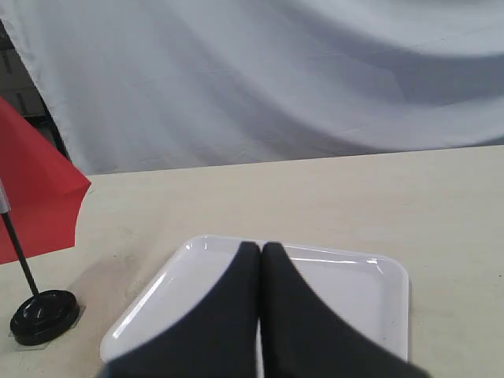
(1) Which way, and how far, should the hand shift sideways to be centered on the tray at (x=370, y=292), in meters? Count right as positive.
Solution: +0.119
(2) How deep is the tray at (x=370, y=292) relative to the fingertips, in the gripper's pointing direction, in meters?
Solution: 0.218
